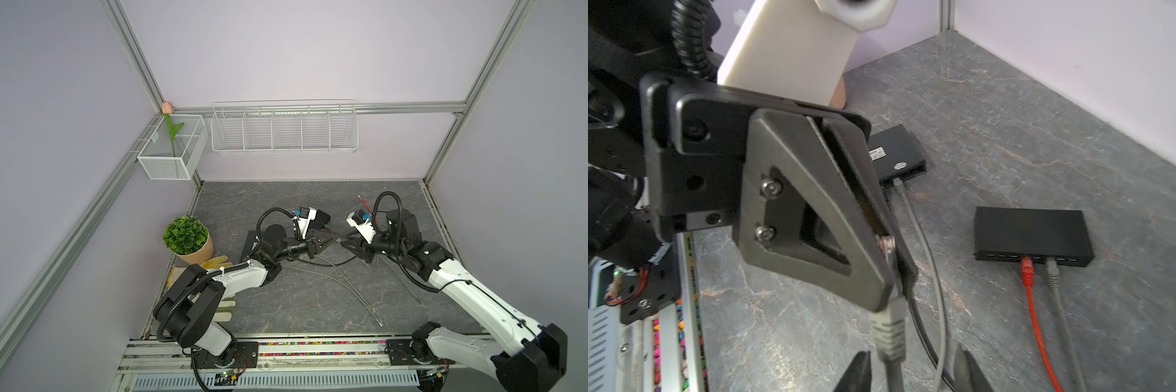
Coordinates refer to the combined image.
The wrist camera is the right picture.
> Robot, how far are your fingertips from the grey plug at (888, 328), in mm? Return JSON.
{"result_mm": 15}
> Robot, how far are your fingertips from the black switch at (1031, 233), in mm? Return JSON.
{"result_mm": 296}
